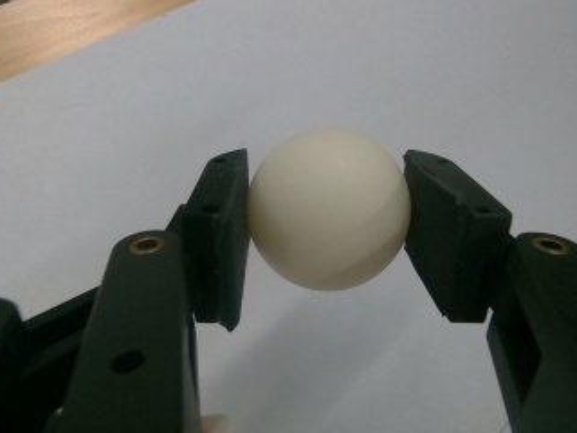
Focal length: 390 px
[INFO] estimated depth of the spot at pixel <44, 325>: 2.8 inches
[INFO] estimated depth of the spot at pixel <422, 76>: 9.8 inches
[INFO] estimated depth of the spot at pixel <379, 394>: 6.2 inches
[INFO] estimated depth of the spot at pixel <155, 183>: 7.9 inches
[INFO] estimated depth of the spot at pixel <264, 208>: 4.0 inches
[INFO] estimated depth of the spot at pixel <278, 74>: 9.5 inches
